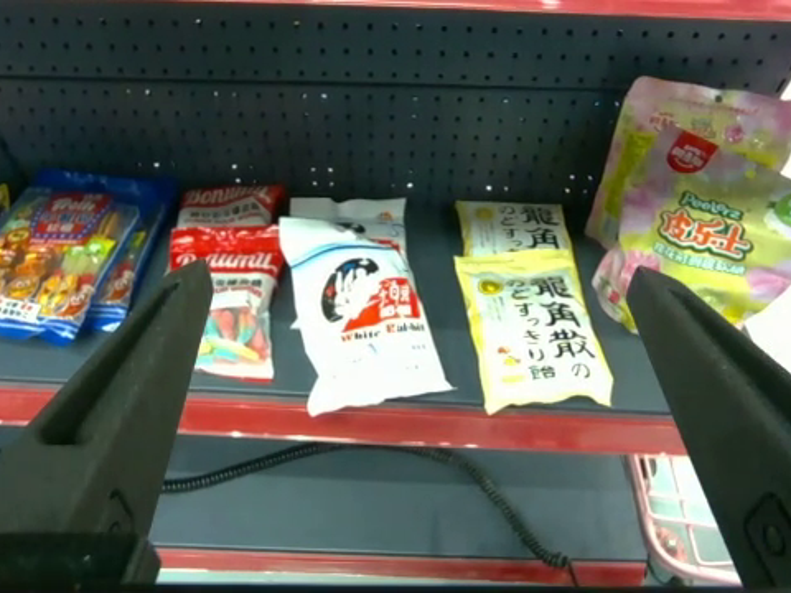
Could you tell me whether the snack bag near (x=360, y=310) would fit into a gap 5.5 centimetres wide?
Nope.
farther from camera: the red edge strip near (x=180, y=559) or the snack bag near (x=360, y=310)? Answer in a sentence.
Between the red edge strip near (x=180, y=559) and the snack bag near (x=360, y=310), the one lying at greater depth is the red edge strip.
